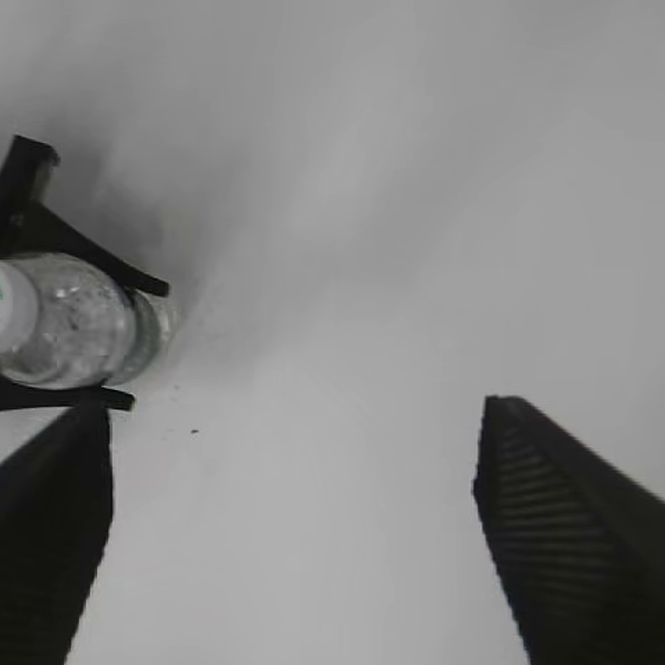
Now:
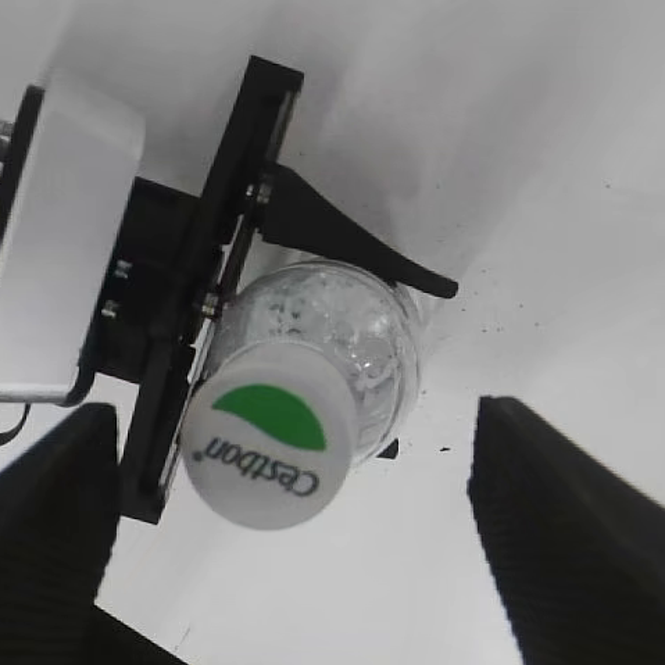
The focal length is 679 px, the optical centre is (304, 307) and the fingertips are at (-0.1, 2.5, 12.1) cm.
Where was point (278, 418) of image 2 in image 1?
out of view
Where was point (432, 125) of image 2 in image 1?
[170, 194]
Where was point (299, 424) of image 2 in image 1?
out of view
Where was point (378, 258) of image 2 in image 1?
[115, 268]
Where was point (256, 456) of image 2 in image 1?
out of view
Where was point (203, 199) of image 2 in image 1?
out of view
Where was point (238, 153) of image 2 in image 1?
[3, 195]
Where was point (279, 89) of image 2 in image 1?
[36, 157]
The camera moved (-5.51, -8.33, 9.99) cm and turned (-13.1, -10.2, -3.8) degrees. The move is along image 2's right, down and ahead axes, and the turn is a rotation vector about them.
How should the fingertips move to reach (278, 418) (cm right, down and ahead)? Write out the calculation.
Same point in image 1: out of view, so can't triangulate
Depth ≈ 12.0 cm
Right of the camera = (x - centre x) × depth / focal length = (278 - 304) × 12.0 / 679 = -0.5 cm
Down from the camera = (y - centre y) × depth / focal length = (418 - 307) × 12.0 / 679 = 2.0 cm
From the fingertips = (right, down, depth) - fingertips = (-0.5, 2.0, 12.0) - (-0.1, 2.5, 12.1) = (-0.4, -0.5, -0.1) cm
Between the fingers? yes
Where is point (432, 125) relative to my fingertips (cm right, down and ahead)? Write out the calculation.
Same point in image 1: (170, 194)
Lens distortion: small
Corrected for the turn = (170, 194) rotated by (13.1, 10.2, 3.8) degrees = (302, 23)
Shift in x = 302 - 432 = -130 px
Pixels from centre = 302 - 304 = -2 px
Depth = (focal length × move right - pixels from centre × move ahead) / shift = (679 × (-5.51) - (-2) × 9.99) / (-130) = (-3741.29 - (-19.98)) / (-130) = -3721.31 / (-130) = 28.6 cm
Right of the camera = (x - centre x) × depth / focal length = (432 - 304) × 28.6 / 679 = 5.4 cm
Down from the camera = (y - centre y) × depth / focal length = (125 - 307) × 28.6 / 679 = -7.7 cm
From the fingertips = (right, down, depth) - fingertips = (5.4, -7.7, 28.6) - (-0.1, 2.5, 12.1) = (5.5, -10.2, 16.5) cm
Between the fingers? no
